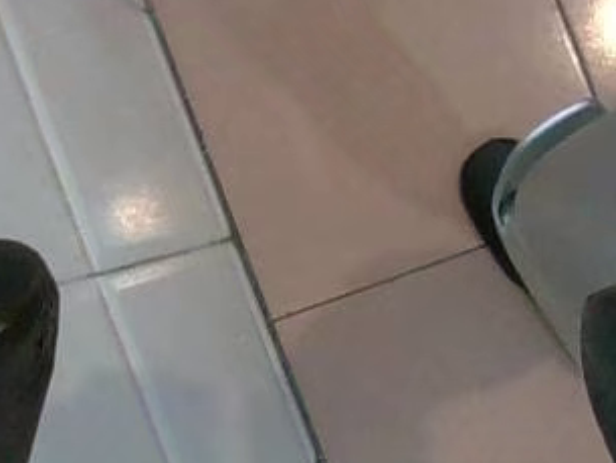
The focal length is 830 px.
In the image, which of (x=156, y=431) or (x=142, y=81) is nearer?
(x=156, y=431)

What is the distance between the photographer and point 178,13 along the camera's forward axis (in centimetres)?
64.9

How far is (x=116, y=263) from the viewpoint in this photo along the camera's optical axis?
432mm

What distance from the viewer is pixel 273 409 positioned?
0.609 m

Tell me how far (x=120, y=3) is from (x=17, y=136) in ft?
0.867

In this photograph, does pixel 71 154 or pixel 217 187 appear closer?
pixel 71 154

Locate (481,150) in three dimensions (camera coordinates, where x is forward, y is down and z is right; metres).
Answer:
(0.631, -0.061, 0.131)

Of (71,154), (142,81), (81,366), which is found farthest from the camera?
(142,81)

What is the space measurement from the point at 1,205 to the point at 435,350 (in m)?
0.389

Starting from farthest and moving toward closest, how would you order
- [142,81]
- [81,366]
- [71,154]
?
[142,81]
[71,154]
[81,366]

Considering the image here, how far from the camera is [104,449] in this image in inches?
14.06

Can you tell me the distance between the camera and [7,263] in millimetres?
91

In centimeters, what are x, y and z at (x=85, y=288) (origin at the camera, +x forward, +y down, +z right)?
(39.3, 2.7, -10.7)

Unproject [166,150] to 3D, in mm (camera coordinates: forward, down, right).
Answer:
(596, -59, -103)

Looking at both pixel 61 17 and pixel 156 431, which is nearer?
pixel 156 431

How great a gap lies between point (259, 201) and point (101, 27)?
17.9cm

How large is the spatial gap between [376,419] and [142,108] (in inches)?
11.88

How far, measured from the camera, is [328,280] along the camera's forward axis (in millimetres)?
646

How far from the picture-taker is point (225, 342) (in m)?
0.566

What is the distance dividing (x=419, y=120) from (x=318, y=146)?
3.12 inches

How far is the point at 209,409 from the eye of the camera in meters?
0.490

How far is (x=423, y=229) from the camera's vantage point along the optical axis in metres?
0.633

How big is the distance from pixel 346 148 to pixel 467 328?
0.167 m
